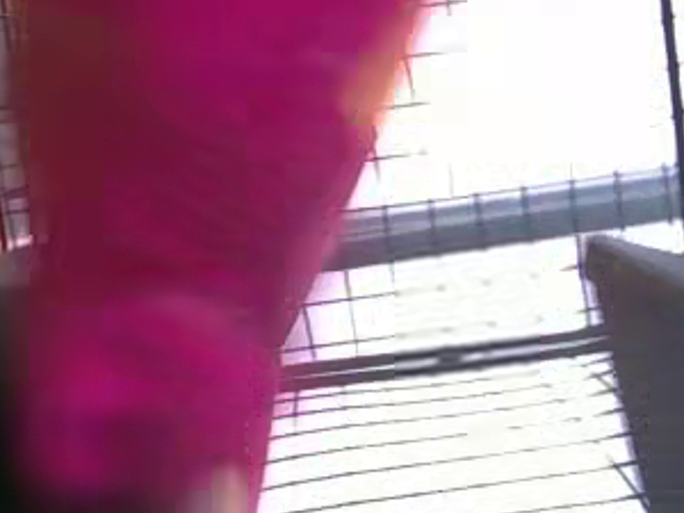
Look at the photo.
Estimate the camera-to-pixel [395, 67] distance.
around 6.6 cm

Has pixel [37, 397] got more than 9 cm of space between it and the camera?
nope

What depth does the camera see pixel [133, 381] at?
around 6.5 cm

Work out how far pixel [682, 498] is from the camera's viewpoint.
around 8.7 cm

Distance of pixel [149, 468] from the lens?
around 6.7 cm

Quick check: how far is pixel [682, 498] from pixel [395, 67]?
around 5.0 cm

